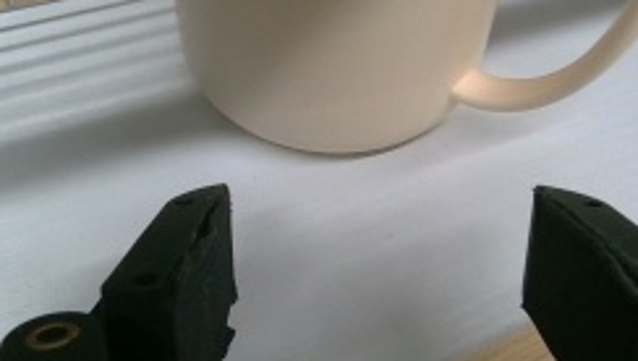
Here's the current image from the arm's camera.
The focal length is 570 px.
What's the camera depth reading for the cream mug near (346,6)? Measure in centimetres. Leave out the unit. 11.4
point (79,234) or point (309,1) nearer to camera point (309,1)
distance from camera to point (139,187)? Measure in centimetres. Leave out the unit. 14.5
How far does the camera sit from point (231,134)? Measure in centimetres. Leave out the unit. 15.7
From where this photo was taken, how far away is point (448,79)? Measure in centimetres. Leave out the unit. 14.0
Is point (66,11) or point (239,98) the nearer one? point (239,98)
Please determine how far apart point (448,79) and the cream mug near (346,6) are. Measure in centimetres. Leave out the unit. 3.9
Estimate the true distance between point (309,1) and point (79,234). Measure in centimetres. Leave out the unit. 7.8
